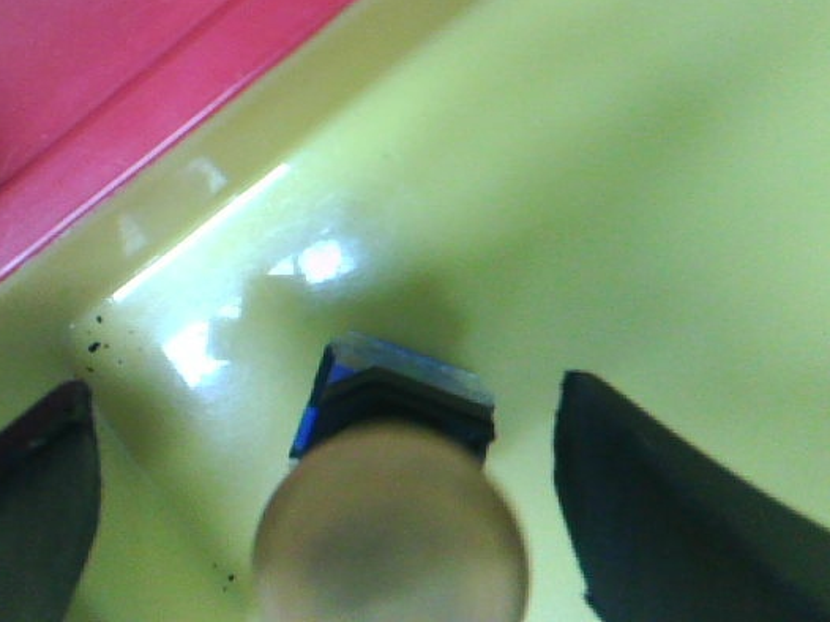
(1) Point the gripper at the yellow tray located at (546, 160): going by the camera picture, up or down? Answer in a sentence.
Solution: In the camera picture, the vertical way to aim at the yellow tray is up.
(2) I need to line up with the yellow tray. How far sideways? Give it in meters. Answer in a sentence.
Solution: Relative to the jaws, the side-to-side position of the yellow tray is 0.047 m to the right.
(3) How much does the wrist need to advance for the fingertips to be even with the yellow tray? Give it in meters. Answer in a sentence.
Solution: The yellow tray lies ahead of the gripper tips, along the gripper axis, by 0.071 m.
